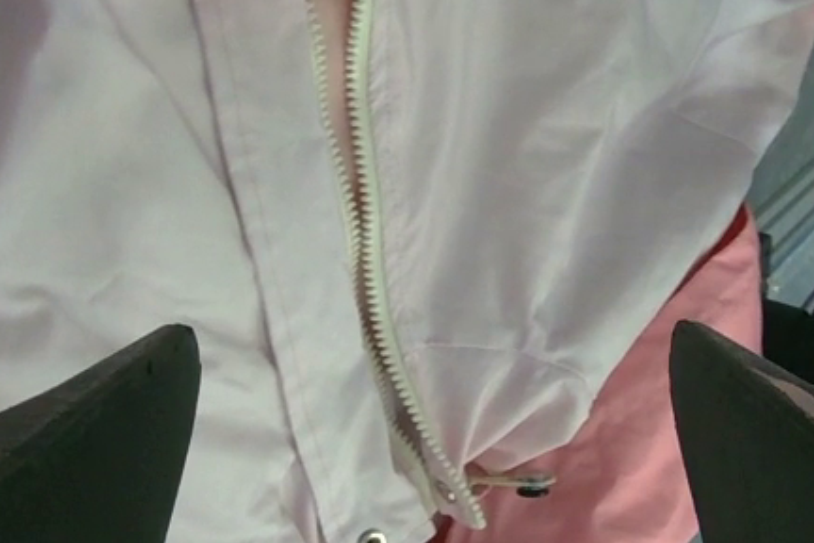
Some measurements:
Query: Fingertips to the zipper located at (355,155), what's the distance (m)? Use a full sentence.
Result: The gap between the jaw tips and the zipper located at (355,155) is about 0.151 metres.
